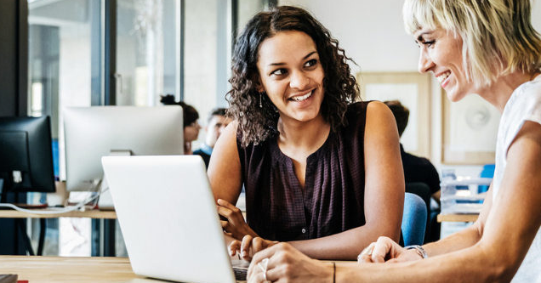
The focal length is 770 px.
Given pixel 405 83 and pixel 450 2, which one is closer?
pixel 450 2

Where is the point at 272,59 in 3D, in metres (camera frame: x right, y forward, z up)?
(0.01, 1.96, 0.21)

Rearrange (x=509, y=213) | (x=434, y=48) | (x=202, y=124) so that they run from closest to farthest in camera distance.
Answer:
(x=509, y=213) → (x=434, y=48) → (x=202, y=124)

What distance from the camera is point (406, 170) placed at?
374 centimetres

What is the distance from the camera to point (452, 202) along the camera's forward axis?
3325 millimetres

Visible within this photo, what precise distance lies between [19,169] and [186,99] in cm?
287

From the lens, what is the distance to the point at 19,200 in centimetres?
391

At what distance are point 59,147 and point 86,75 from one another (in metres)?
0.56

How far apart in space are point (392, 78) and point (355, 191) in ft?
18.8

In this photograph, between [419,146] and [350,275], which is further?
[419,146]

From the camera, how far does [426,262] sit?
4.03 ft

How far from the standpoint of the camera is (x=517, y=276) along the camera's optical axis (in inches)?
52.9

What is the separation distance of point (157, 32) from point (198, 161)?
4371mm

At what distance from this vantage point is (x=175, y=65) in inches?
227

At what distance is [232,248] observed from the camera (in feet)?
5.49

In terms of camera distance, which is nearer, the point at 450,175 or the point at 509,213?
the point at 509,213

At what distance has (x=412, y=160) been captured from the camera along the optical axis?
380cm

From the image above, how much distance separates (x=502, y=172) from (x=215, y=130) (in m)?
3.87

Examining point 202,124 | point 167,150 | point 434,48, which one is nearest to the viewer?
point 434,48

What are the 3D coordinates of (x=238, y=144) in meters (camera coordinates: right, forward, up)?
(-0.08, 1.98, -0.01)

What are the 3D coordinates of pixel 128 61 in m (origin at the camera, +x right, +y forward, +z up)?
(-0.94, 5.05, 0.53)

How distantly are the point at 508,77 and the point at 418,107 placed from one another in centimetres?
613

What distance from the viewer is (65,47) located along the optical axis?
4464 millimetres
